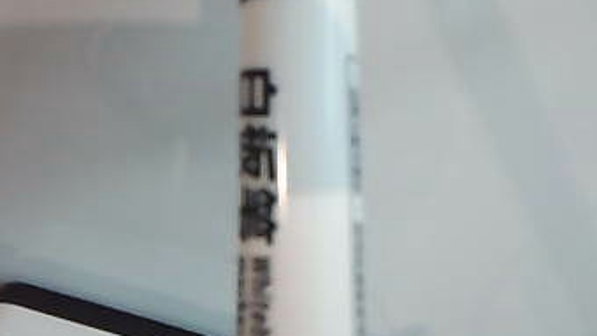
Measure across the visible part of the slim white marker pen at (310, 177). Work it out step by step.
Actual size ≈ 1.4 cm
Opposite edges: (241, 177), (357, 177)
Size in the image = 357 - 241 = 116 px
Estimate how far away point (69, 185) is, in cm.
23.3
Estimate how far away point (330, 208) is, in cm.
9.3
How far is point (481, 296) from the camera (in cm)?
23.8
